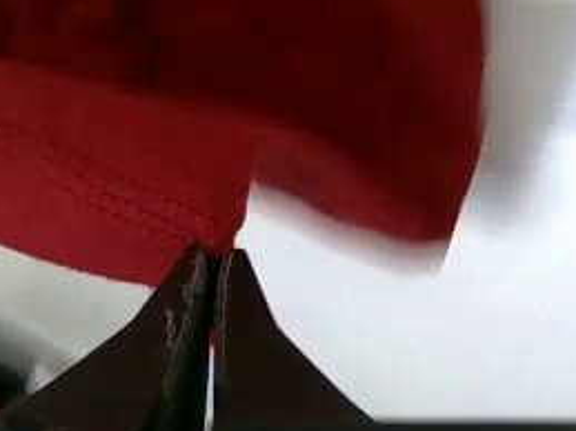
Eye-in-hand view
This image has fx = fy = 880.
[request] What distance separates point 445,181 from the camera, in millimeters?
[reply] around 241mm
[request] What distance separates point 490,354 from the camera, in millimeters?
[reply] around 274mm
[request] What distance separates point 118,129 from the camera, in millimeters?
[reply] around 187mm
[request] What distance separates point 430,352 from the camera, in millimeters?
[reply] around 291mm
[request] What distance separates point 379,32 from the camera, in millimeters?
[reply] around 237mm
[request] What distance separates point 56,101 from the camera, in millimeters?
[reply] around 194mm
